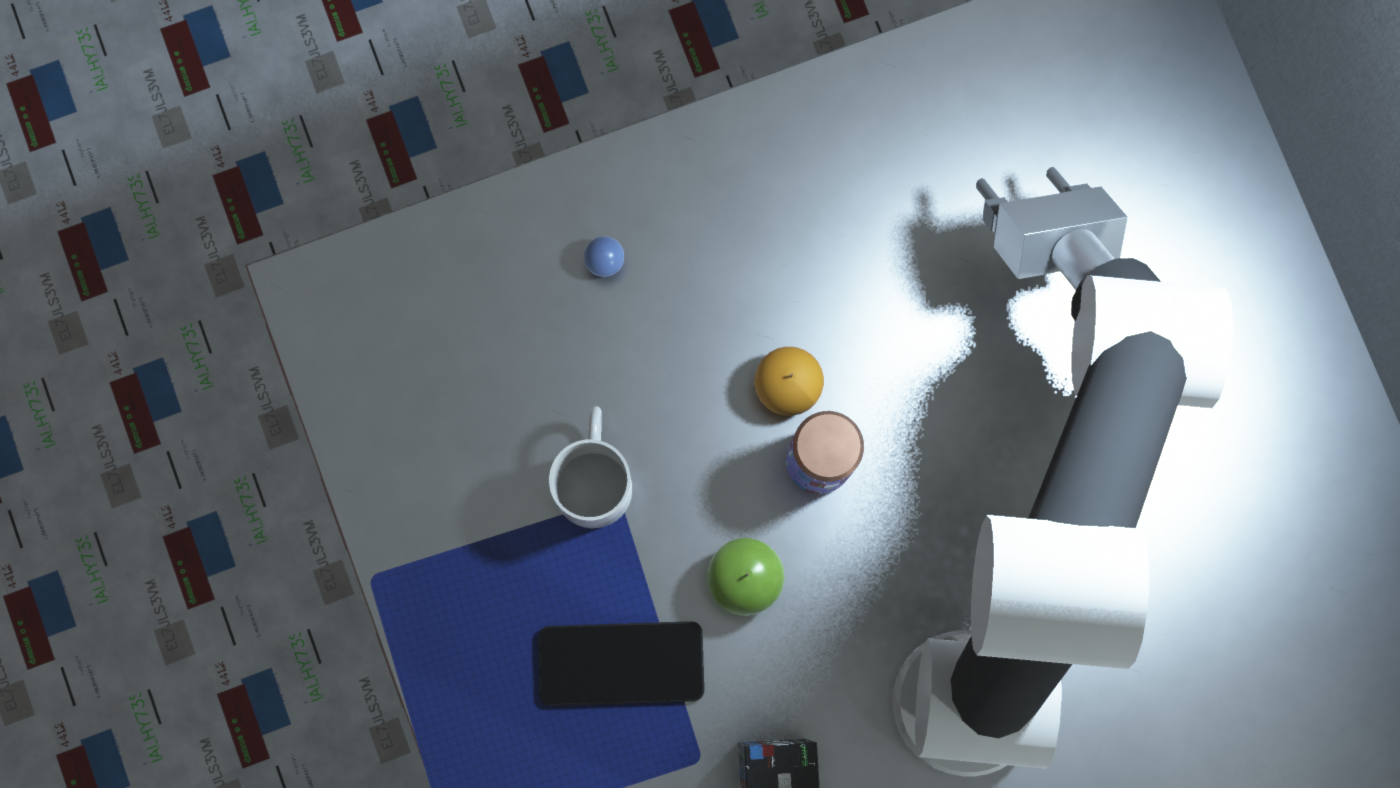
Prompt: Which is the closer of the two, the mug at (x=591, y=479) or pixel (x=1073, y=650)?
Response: pixel (x=1073, y=650)

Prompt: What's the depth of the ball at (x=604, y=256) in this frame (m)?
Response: 1.99

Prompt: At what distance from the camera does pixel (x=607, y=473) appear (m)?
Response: 1.99

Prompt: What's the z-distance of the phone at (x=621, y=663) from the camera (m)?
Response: 1.96

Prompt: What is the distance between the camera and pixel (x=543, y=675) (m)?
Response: 1.96

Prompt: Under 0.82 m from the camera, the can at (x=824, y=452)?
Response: no

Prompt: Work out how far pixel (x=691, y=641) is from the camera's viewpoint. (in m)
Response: 1.97

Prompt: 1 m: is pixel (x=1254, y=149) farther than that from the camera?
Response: yes

